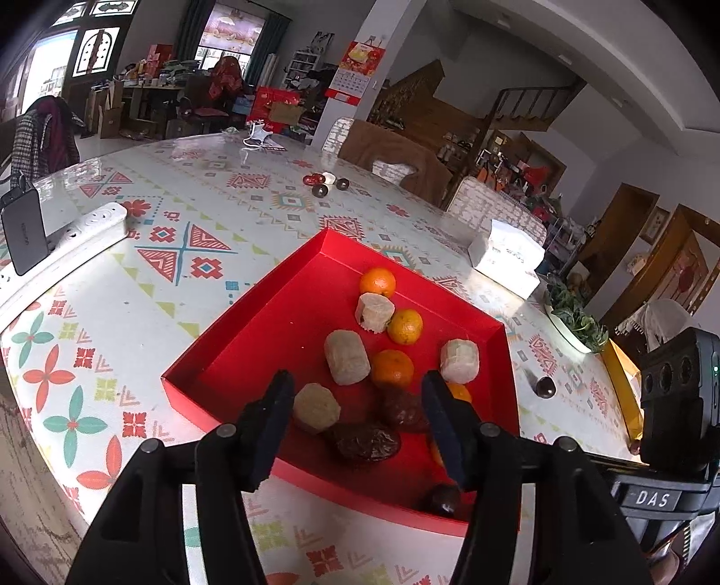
For this image, is the camera closer to point column 263, row 461 or not, when compared with point column 333, row 120?

Yes.

For this image, is the camera closer to point column 525, row 495 or not, when compared with point column 340, row 79?

Yes.

For this image, is the camera closer to point column 466, row 165 or not, when compared with point column 359, row 76?

No.

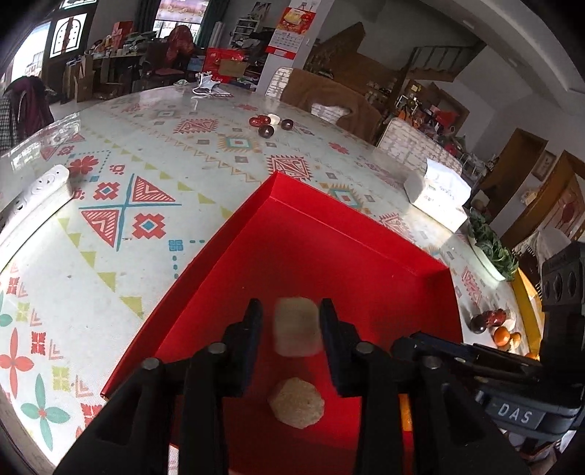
For this image, is the camera closer to point column 305, row 205 or not, when compared with point column 156, row 235?

No.

For this image, is the camera closer to point column 430, row 212 or not, when compared with point column 241, row 398?

No.

For this image, is the camera closer to point column 322, row 64 or not, when compared with point column 235, row 403?

No.

